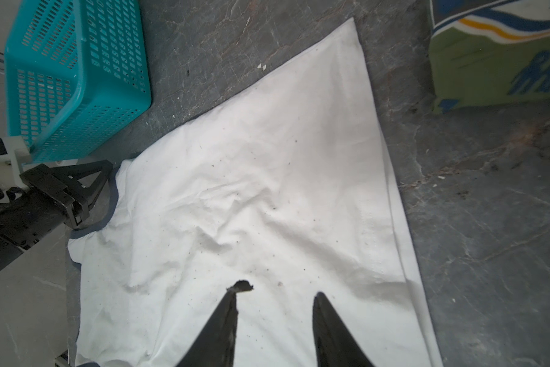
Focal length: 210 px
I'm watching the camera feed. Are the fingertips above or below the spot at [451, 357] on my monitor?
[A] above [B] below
A
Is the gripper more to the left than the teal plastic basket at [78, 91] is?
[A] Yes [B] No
B
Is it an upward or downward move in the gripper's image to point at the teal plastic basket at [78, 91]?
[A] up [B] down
A
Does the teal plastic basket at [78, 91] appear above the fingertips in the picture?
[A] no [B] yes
B
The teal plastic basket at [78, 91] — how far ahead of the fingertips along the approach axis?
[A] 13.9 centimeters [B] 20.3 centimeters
B
